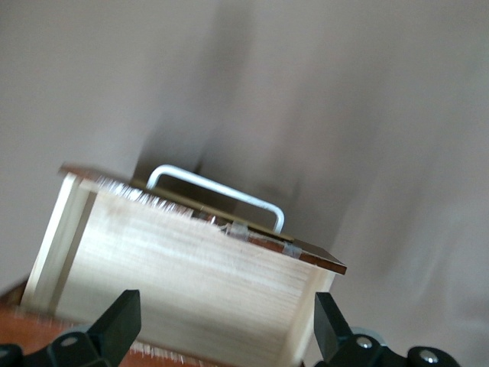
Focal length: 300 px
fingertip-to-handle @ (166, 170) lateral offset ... left 8.9 centimeters
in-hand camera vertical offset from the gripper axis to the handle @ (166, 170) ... up 6.5 centimeters
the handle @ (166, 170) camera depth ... 36.7 centimeters
